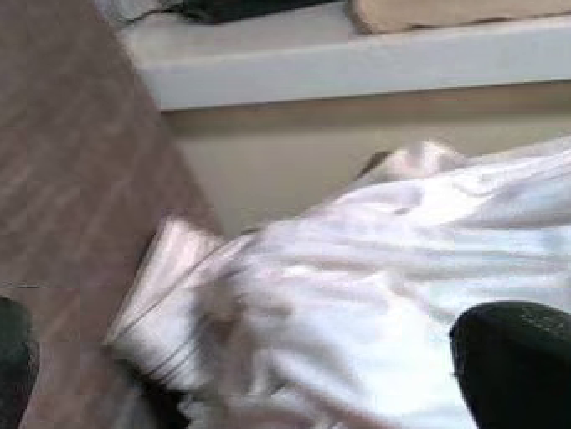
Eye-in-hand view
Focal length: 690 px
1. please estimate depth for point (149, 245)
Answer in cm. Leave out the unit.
42.1
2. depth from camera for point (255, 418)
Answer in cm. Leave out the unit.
29.8
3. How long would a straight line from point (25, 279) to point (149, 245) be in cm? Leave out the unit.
12.8
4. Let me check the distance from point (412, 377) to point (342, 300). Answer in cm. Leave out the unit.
4.3
